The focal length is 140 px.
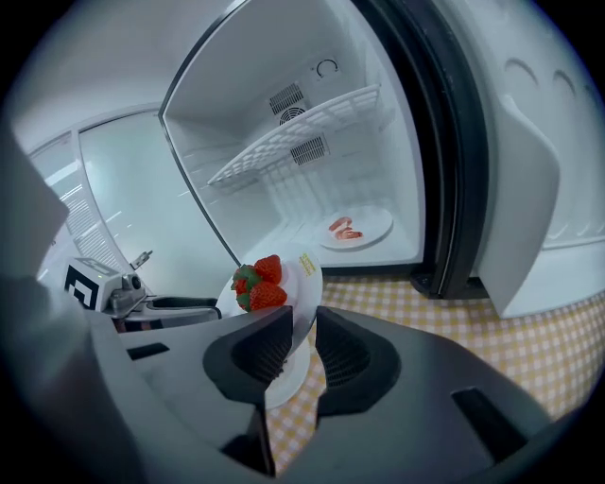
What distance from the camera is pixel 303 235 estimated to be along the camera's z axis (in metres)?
0.334

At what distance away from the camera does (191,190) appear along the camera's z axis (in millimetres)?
267

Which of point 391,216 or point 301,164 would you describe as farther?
point 301,164

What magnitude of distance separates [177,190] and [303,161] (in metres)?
1.451

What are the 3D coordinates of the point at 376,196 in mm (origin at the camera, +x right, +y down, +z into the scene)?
(181, -102, 321)

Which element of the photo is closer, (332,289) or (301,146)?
(332,289)

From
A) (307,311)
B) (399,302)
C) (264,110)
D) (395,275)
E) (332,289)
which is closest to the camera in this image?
(307,311)

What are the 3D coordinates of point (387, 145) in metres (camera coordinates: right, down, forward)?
(0.143, -0.158, 0.198)

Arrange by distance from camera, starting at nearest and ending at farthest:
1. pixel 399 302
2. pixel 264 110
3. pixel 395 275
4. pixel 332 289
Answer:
pixel 399 302, pixel 395 275, pixel 332 289, pixel 264 110

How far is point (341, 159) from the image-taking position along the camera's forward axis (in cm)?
31.3

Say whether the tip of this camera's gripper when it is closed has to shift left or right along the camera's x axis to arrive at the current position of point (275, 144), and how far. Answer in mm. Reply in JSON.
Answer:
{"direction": "left", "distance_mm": 45}

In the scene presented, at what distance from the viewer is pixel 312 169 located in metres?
0.357

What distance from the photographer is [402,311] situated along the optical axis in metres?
0.162

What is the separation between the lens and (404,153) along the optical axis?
4.96 inches

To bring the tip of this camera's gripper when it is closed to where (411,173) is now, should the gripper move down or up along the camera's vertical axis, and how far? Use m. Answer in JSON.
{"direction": "up", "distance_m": 0.122}

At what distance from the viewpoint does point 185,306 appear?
155 mm

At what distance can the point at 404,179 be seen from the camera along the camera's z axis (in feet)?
0.520

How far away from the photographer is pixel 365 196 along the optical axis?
335 millimetres

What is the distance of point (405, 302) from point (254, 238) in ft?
1.211

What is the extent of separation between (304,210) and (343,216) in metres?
0.150

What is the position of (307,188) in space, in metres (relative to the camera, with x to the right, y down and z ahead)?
(0.012, -0.139, 0.390)

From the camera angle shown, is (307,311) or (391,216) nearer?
(307,311)

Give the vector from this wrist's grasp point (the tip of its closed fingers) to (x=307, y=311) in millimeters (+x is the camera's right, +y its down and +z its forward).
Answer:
(11, 10, 7)

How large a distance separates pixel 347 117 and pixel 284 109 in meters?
0.185

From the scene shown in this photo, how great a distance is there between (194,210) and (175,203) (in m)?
0.199

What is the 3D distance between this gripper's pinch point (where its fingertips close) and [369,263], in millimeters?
139

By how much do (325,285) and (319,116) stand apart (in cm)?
28.7
